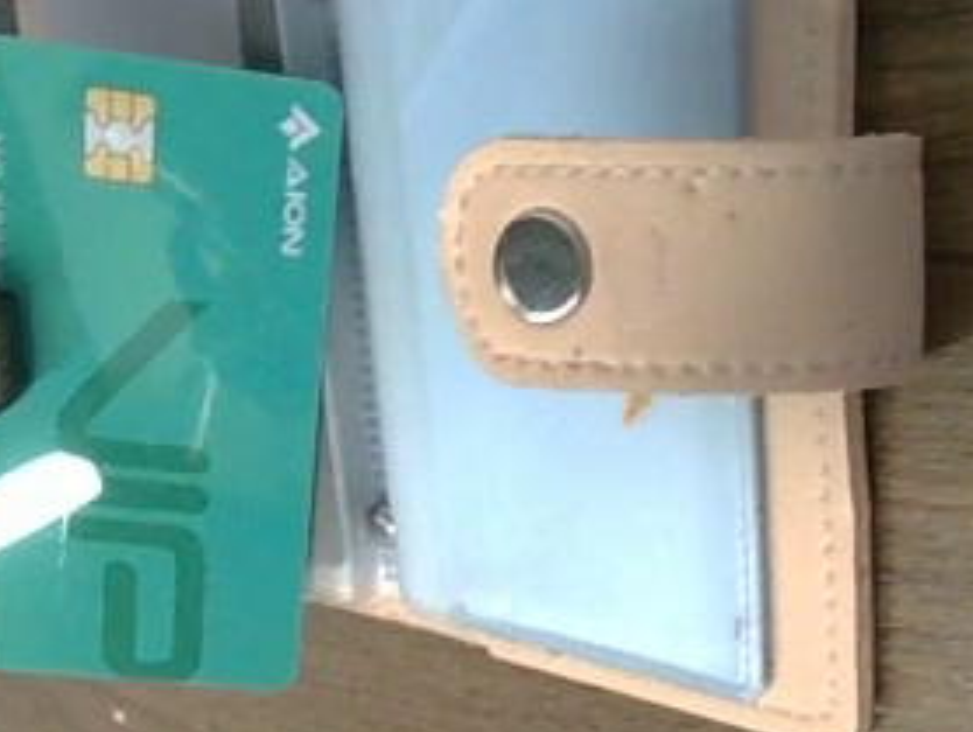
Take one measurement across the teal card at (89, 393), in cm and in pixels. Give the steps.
Actual size ≈ 8.5 cm
Opposite edges: (65, 675), (118, 54)
Size in the image = √((118 - 65)² + (675 - 54)²) = 623 px
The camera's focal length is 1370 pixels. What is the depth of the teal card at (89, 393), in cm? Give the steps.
Distance = focal length × actual size / size in the image = 1370 × 8.5 / 623 = 18.7 cm
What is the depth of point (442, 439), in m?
0.175
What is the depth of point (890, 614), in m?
0.144
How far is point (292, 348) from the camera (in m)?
0.178
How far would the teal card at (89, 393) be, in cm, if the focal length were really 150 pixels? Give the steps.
Distance = focal length × actual size / size in the image = 150 × 8.5 / 623 = 2.0 cm
